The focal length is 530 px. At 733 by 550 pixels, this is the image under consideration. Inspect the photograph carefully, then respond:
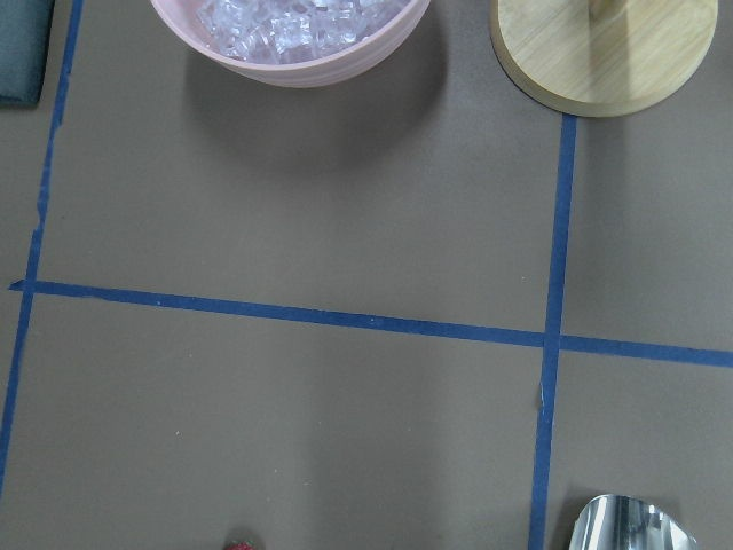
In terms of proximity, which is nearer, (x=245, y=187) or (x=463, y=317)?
(x=463, y=317)

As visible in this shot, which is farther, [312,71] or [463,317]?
[463,317]

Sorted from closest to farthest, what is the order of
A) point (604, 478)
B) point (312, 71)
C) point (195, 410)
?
point (312, 71) < point (604, 478) < point (195, 410)

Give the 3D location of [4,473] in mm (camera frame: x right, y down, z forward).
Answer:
(-282, 156, 408)

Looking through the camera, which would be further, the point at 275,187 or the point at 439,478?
the point at 275,187

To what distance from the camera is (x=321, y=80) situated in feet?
1.102

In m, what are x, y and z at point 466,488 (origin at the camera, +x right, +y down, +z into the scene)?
(0.066, 0.145, 0.356)

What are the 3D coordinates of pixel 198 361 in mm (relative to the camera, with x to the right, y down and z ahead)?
(-125, 65, 392)

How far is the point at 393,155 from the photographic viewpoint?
0.386 m

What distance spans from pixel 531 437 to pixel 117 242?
0.337 meters

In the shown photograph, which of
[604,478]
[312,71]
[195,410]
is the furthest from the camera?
[195,410]

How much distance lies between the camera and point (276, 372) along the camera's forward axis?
0.383m

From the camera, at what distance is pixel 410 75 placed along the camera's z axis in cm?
39.0

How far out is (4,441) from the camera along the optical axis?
0.411m

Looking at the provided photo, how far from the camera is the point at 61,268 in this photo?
41.8cm

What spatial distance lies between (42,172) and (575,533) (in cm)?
47.4

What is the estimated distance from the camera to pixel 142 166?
16.36 inches

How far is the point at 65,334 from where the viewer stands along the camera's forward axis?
0.411m

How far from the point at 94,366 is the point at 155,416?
6.3cm

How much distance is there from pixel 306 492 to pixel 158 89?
0.327 metres

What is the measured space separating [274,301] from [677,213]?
0.284 metres

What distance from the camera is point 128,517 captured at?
1.274 ft

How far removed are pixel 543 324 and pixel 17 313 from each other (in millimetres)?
402
